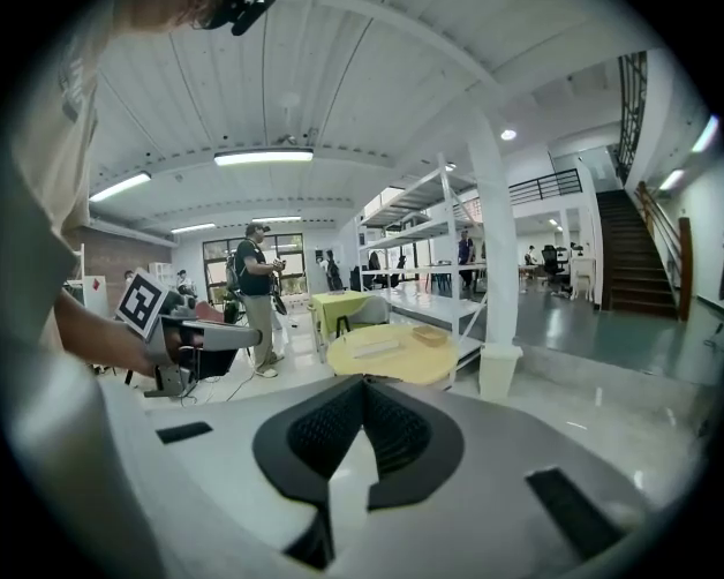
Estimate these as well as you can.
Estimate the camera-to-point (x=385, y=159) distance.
2.43 m

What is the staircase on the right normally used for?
Walking between floors

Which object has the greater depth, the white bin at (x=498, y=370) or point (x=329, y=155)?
point (x=329, y=155)

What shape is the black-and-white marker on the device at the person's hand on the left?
The marker is square.

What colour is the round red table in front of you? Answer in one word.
Yellow

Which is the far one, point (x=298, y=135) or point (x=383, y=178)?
point (x=383, y=178)

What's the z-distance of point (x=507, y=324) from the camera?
1.33 m

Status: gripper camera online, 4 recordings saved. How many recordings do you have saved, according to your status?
4 recordings

